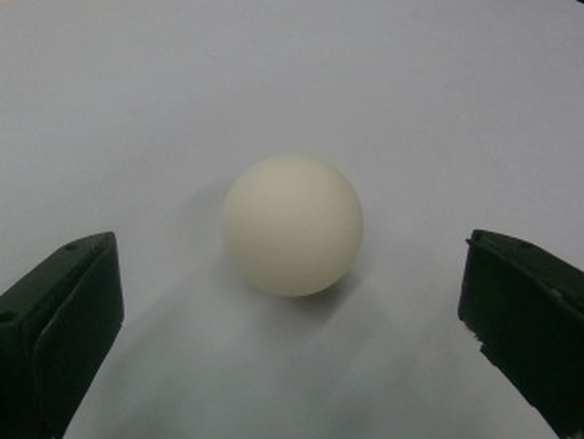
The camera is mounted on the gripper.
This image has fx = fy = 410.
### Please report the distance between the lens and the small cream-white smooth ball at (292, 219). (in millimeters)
Close to 101 mm.

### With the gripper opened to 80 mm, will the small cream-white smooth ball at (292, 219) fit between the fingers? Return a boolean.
True

